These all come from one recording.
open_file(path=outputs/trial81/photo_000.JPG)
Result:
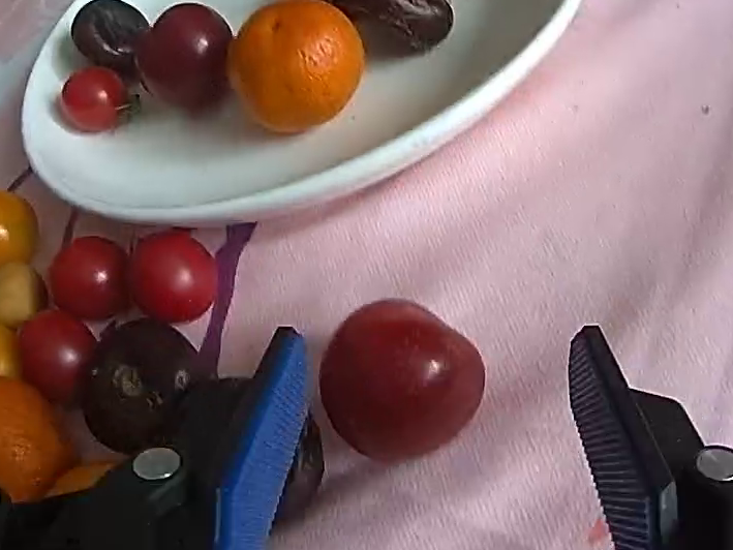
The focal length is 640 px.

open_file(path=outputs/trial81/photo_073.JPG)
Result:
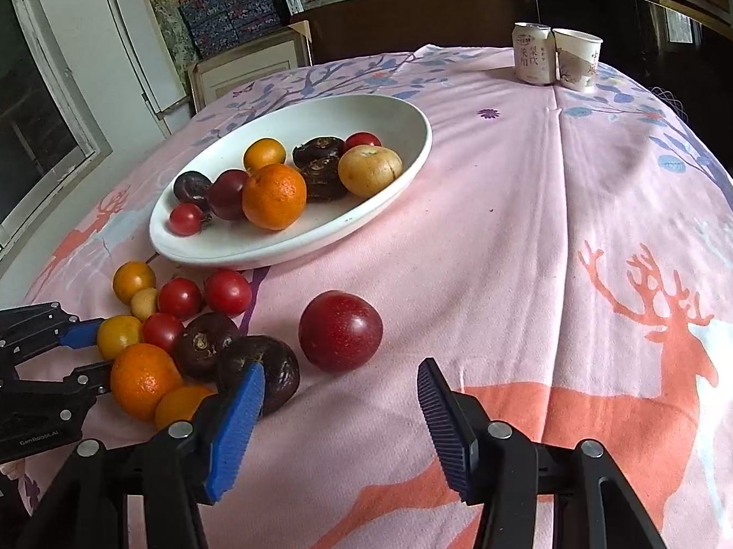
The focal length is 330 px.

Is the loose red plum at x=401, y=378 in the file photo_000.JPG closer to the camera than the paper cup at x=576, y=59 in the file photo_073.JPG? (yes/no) Yes
